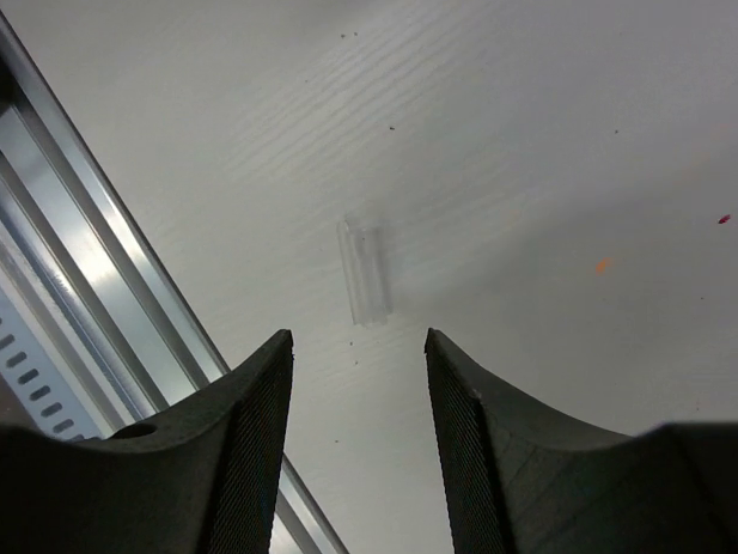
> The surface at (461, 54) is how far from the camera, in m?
approx. 0.17 m
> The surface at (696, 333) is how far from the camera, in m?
approx. 0.17 m
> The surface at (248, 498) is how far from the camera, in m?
approx. 0.09 m
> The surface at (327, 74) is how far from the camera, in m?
approx. 0.18 m
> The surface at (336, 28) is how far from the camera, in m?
approx. 0.17 m
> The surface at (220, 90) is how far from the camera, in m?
approx. 0.19 m
